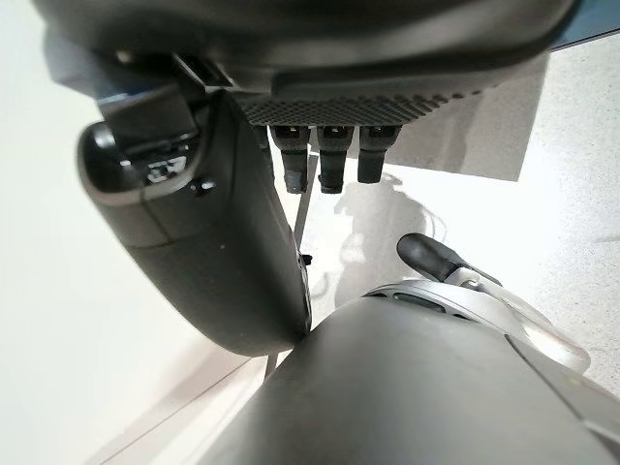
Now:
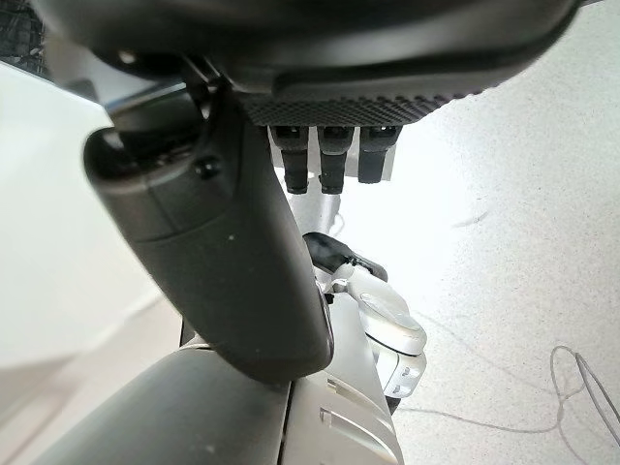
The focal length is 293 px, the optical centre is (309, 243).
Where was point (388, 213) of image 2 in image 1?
[510, 218]
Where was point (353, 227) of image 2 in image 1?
[462, 231]
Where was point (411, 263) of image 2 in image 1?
[534, 279]
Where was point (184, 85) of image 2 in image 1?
on the gripper
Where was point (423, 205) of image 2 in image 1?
[559, 211]
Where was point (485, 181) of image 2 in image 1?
out of view
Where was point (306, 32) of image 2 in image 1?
on the gripper
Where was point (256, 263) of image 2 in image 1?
on the gripper
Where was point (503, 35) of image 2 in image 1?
on the gripper
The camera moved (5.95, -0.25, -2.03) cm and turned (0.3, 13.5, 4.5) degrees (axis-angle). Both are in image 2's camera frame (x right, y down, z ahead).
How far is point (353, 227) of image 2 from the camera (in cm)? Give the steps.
Same point in image 1: (462, 231)
Lens distortion: small
Without the rotation = (462, 231) rotated by (-0.3, -13.5, -4.5) degrees = (381, 225)
Parallax in x = 381 - 353 = 28 px
Pixels from centre = 381 - 309 = 72 px
Depth = (focal length · move right - pixels from centre · move ahead) / parallax = (293 · 5.95 - 72 · (-2.03)) / 28 = (1743.35 - (-146.16)) / 28 = 1889.51 / 28 = 67.5 cm
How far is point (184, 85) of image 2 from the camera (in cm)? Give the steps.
Same point in image 1: it moves with the camera, so can't triangulate
Depth by eye ≈ 4.7 cm
